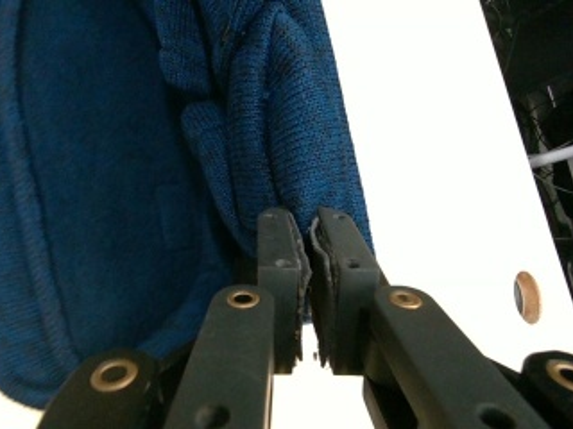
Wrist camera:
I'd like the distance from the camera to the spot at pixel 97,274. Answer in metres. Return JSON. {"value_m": 0.168}
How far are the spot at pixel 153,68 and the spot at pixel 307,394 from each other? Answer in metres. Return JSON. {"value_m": 0.199}
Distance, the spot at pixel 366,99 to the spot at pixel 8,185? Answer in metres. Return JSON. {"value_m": 0.244}
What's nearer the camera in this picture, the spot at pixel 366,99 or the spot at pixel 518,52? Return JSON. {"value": "spot at pixel 366,99"}
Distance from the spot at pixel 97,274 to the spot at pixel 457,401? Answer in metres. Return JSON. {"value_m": 0.158}
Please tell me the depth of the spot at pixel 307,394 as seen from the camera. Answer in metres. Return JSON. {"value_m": 0.224}
